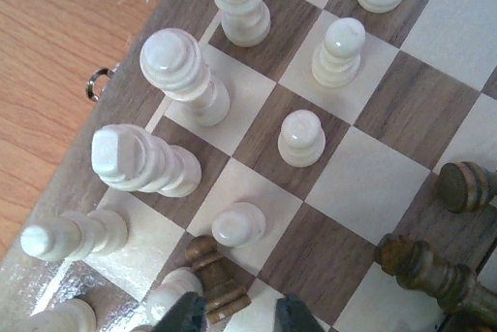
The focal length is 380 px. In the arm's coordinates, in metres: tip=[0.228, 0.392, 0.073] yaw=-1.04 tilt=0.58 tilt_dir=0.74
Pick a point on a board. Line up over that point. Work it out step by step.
Board: pixel (449, 86)
Where the gripper would land: (258, 283)
Error right in the image ≈ 0.064 m
Error up in the image ≈ 0.066 m
Image right, in the arm's axes = (cos(yaw), sin(yaw)) = (cos(-1.04), sin(-1.04)) = (0.506, -0.862)
Image up, in the arm's axes = (-sin(yaw), cos(yaw)) = (0.862, 0.506)
Move = error right × image right + error up × image up = 0.064 × (0.506, -0.862) + 0.066 × (0.862, 0.506) = (0.089, -0.022) m
Target = tip + move = (0.228, 0.392) + (0.089, -0.022) = (0.317, 0.370) m
Length of the move = √(0.089² + (-0.022)²) = 0.092 m
Lined up to begin with (within 0.02 m)? 0.092 ≥ 0.02, so no
